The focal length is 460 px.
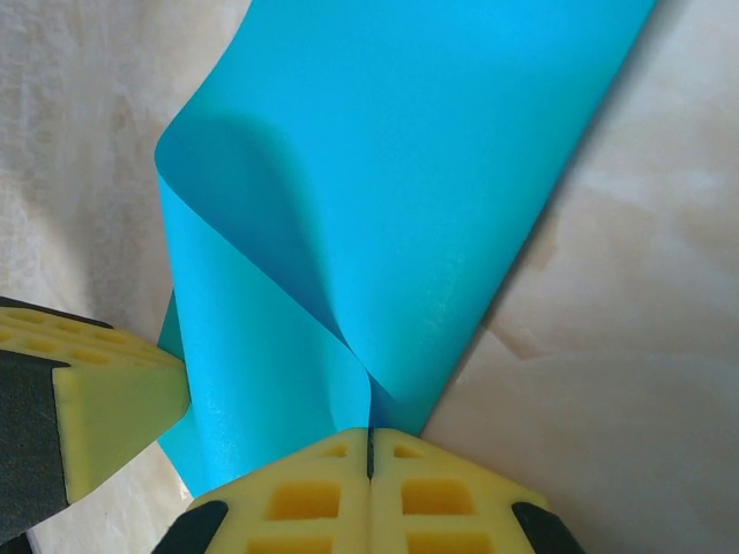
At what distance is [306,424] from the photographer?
10.5 cm

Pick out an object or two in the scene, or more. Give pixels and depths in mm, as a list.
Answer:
- sheet (404,162): 87 mm

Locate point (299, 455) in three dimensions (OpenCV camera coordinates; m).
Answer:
(-0.012, 0.030, 0.077)

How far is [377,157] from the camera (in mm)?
91

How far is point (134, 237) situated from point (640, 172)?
163 millimetres

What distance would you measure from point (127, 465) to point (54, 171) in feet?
0.47

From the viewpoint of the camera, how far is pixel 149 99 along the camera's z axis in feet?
0.51

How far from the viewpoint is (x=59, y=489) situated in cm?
11.2

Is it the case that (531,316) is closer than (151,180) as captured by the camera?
Yes

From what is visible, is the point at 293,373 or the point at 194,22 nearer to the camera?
the point at 293,373

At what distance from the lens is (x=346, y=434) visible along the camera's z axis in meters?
0.09

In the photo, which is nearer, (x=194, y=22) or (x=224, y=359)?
(x=224, y=359)

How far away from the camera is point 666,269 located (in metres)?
0.06

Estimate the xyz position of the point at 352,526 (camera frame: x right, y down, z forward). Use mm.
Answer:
(-2, 31, 58)

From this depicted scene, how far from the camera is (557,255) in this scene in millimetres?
72

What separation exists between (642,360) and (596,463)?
18 mm

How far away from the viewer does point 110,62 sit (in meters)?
0.17

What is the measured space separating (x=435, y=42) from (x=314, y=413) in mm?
80
